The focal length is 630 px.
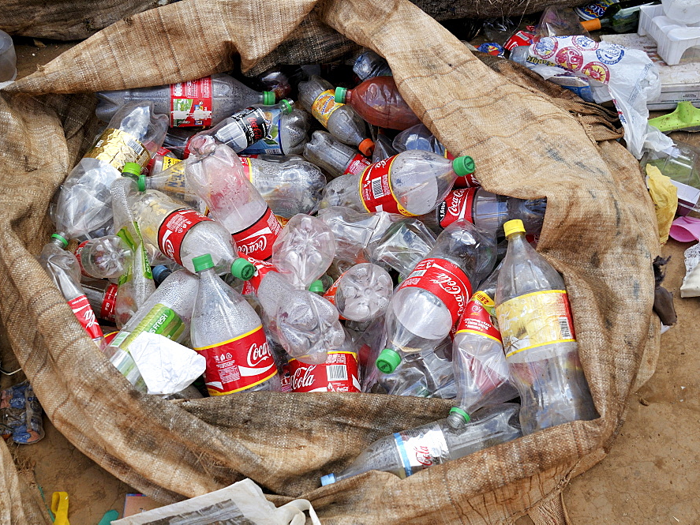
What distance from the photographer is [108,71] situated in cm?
223

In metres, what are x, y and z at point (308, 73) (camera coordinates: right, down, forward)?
(-0.18, -0.79, 2.65)

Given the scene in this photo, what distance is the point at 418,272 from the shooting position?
1.84m

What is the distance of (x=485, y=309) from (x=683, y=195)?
1.22 m

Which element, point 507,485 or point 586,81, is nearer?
point 507,485

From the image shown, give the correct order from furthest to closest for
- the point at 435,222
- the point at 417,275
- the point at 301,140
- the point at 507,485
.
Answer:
the point at 301,140, the point at 435,222, the point at 417,275, the point at 507,485

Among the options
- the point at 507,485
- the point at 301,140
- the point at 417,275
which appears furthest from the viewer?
the point at 301,140

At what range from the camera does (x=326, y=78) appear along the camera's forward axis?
2711 millimetres

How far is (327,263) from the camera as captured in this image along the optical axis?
2050mm

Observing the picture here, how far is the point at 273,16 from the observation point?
2257 millimetres

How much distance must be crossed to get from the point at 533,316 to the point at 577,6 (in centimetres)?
219

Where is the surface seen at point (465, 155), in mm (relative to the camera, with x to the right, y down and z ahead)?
(363, -338, 2002)

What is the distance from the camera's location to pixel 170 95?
238 centimetres

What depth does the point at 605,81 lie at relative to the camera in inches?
97.9

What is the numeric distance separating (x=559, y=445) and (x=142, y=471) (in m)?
1.02

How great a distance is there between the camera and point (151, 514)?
63.8 inches

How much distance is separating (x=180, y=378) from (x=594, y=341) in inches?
42.1

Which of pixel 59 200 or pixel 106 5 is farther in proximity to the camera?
pixel 106 5

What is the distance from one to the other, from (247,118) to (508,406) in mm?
1444

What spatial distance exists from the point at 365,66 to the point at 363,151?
0.35 meters

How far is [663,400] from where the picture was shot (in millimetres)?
2054

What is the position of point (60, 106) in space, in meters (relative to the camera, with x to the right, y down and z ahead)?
(-1.06, -0.57, 2.30)

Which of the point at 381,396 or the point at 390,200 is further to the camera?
the point at 390,200
